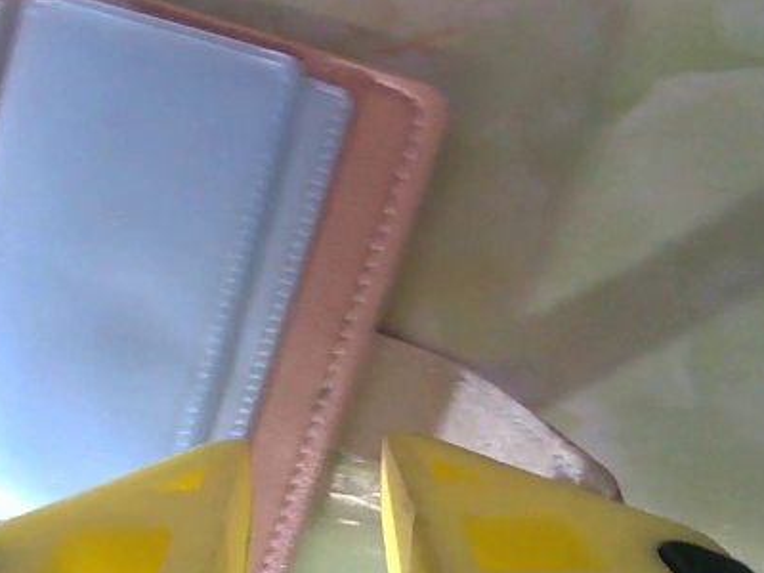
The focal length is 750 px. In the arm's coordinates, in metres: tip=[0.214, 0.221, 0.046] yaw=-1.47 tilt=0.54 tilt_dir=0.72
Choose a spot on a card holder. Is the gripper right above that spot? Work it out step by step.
Card holder: at (106, 237)
Going straight down, the gripper lands at: (383, 392)
Offset right in the image ≈ -0.045 m
Offset up in the image ≈ 0.028 m
Image right, in the arm's axes = (cos(yaw), sin(yaw)) = (cos(-1.47), sin(-1.47)) = (0.101, -0.995)
Image up, in the arm's axes = (-sin(yaw), cos(yaw)) = (0.995, 0.101)
Move = offset right * image right + offset up * image up = -0.045 * (0.101, -0.995) + 0.028 * (0.995, 0.101) = (0.023, 0.048) m
New position = tip + move = (0.214, 0.221) + (0.023, 0.048) = (0.237, 0.269) m
Distance to move = sqrt(0.023^2 + 0.048^2) = 0.053 m
Lined up (within 0.02 m)? 0.053 >= 0.02, so no
